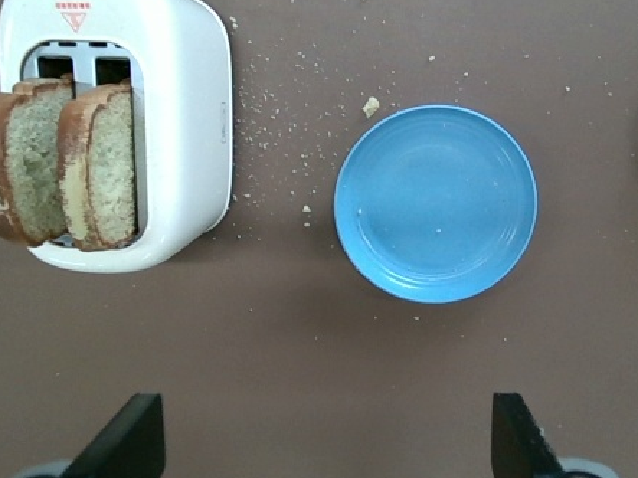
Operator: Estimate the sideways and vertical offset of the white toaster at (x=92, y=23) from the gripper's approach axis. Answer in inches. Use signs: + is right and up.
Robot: [-7.0, 6.3]
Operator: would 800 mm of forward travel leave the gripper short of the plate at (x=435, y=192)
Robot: No
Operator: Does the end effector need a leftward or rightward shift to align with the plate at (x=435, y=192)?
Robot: right
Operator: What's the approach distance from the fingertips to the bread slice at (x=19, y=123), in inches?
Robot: 7.4
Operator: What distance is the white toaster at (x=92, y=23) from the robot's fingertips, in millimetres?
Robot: 335
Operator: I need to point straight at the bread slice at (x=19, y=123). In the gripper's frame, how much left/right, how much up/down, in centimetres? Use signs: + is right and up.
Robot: [-20.4, 9.0]
